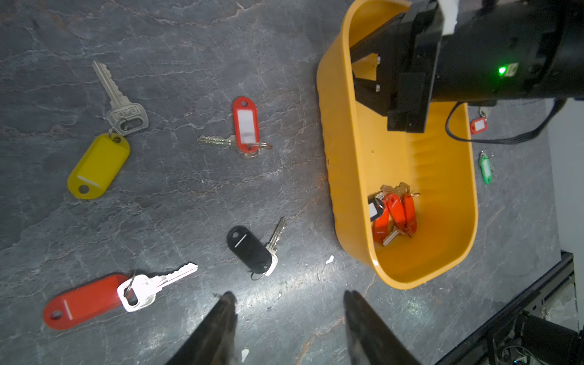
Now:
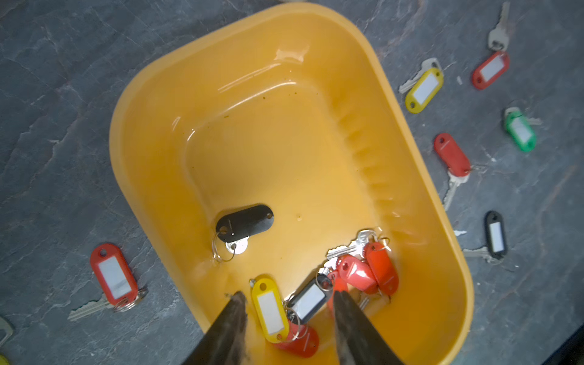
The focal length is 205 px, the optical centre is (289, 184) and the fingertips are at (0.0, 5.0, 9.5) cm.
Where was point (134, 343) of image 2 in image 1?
[237, 188]
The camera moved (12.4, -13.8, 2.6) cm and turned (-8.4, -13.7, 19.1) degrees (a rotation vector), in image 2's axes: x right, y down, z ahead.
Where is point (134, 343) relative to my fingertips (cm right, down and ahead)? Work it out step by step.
Same point in image 1: (237, 188)
Lens distortion: small
Without the rotation = (237, 188) rotated by (8.4, 13.7, -19.1) degrees = (285, 167)
Parallax in y = 167 − 343 = -176 px
Pixels from centre = 167 − 184 = -17 px
Depth = (focal length × move down − pixels from centre × move ahead) / parallax = (205 × (-13.8) − (-17) × 2.6) / (-176) = (-2829 − (-44.2)) / (-176) = -2784.8 / (-176) = 15.8 cm
Right of the camera ≈ -12.1 cm
Down from the camera ≈ 11.6 cm
Offset = (right, down, depth) − fingertips = (-12.1, 11.6, 15.8) − (0.0, 5.0, 9.5) = (-12.1, 6.6, 6.3) cm
Between the fingers? no
